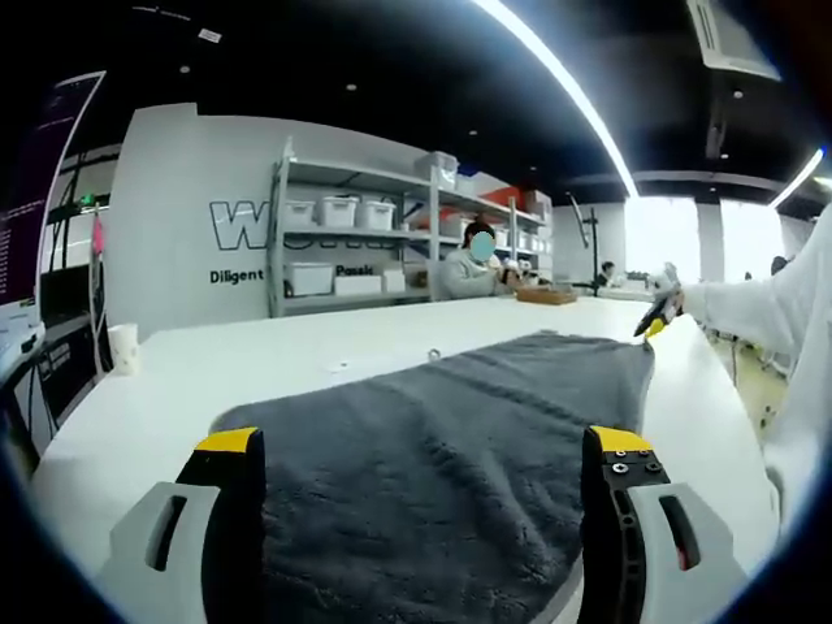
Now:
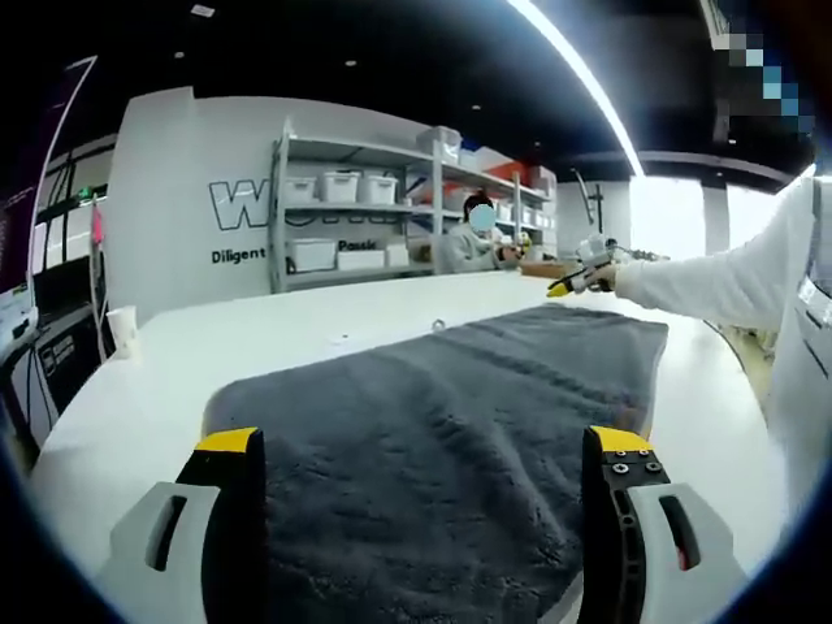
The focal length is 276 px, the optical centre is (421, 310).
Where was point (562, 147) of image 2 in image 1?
[557, 171]
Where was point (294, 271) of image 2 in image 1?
[291, 294]
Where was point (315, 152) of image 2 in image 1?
[314, 176]
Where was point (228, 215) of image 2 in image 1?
[227, 235]
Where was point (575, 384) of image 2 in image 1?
[564, 412]
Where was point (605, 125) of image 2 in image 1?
[599, 147]
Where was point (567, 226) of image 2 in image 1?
[562, 251]
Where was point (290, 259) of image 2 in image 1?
[288, 282]
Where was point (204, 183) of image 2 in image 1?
[205, 202]
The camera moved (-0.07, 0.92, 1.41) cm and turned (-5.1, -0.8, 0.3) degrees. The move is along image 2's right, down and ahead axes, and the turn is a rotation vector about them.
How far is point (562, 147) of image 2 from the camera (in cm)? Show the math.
Match in image 1: (557, 171)
Lens distortion: too large to triangulate
Depth by eye ≈ 362.9 cm
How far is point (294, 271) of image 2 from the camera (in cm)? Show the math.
Match in image 1: (291, 294)
Lens distortion: too large to triangulate
Depth by eye ≈ 210.6 cm
